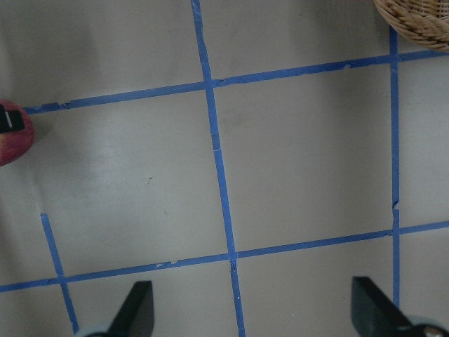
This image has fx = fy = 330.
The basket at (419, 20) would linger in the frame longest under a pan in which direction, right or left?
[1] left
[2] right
[2]
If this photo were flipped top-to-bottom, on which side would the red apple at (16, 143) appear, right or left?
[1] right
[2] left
[2]
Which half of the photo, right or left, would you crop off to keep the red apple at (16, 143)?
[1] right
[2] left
[1]
